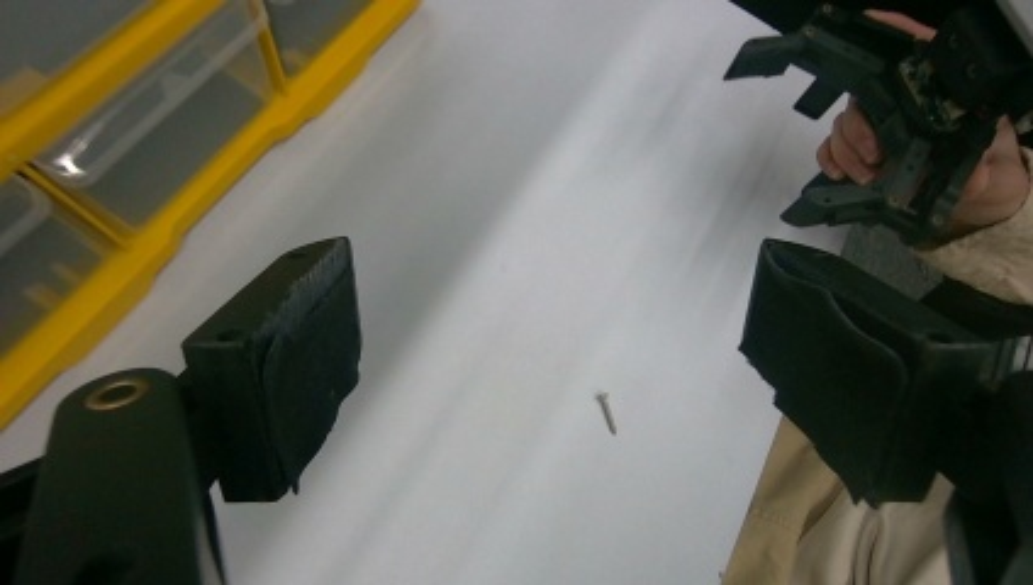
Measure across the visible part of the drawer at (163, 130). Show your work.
True size ≈ 10.9 cm
Opposite edges: (81, 198), (259, 53)
Apparent size = √((259 - 81)² + (198 - 53)²) = 230 px
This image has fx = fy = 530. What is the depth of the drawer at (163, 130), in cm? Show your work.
Depth = focal length × true size / apparent size = 530 × 10.9 / 230 = 25.1 cm
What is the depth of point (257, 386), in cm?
6.9
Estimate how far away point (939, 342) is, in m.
0.067
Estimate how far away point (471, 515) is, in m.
0.288
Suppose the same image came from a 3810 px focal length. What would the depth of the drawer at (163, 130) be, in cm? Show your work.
Depth = focal length × true size / apparent size = 3810 × 10.9 / 230 = 180.6 cm
